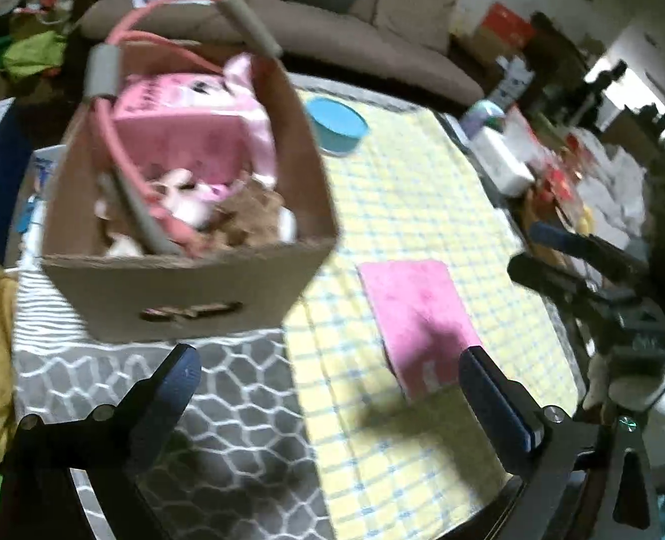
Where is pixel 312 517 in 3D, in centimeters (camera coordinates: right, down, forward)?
(-1.8, 23.3, 22.3)

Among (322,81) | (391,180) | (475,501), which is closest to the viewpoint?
(475,501)

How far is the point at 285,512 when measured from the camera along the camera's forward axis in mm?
218

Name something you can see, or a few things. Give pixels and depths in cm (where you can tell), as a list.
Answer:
- cardboard box (191,282): 16.6 cm
- pink resistance band (117,146)
- grey patterned mat (211,437): 23.1 cm
- counter (231,417): 24.7 cm
- yellow checked cloth (431,217): 49.9 cm
- pink package (181,131): 26.5 cm

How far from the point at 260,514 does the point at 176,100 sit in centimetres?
41.0

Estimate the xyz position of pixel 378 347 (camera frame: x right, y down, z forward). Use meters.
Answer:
(0.052, 0.088, 0.342)

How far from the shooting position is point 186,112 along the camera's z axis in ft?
0.826

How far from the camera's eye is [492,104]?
2.401 feet

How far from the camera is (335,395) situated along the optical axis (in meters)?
0.295

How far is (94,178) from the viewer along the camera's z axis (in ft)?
0.702

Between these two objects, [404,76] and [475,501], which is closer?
[475,501]

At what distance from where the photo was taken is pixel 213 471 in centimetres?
21.5

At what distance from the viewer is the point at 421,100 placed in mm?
1281

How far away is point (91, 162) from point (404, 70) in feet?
4.259

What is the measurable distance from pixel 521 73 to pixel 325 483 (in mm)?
2523

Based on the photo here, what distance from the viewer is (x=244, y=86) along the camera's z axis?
29.0 cm

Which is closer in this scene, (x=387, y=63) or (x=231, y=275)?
(x=231, y=275)

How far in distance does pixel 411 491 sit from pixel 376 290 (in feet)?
0.804
